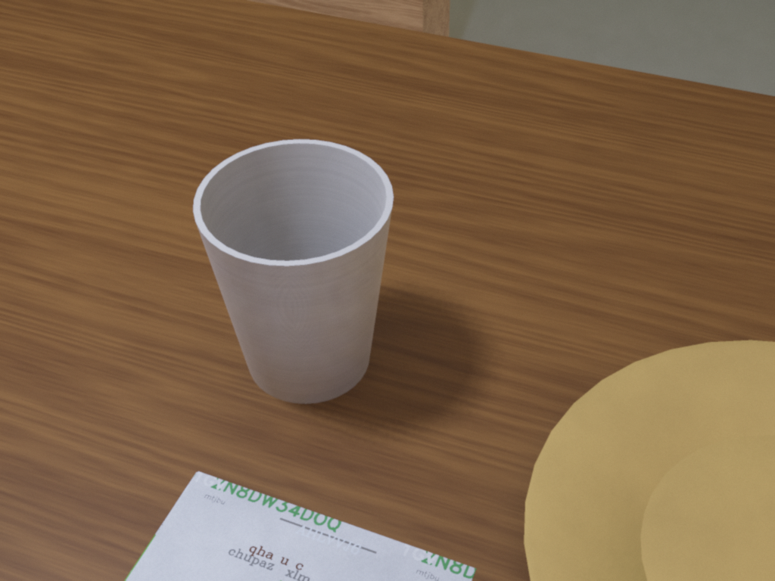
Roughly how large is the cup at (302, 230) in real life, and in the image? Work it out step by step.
Real size ≈ 12.3 cm
Edge pixels: (271, 142), (357, 381)
Apparent size = sqrt((357 - 271)^2 + (381 - 142)^2) = 254 px
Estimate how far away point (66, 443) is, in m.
0.502
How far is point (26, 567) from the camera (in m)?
0.454
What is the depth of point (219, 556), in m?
0.440
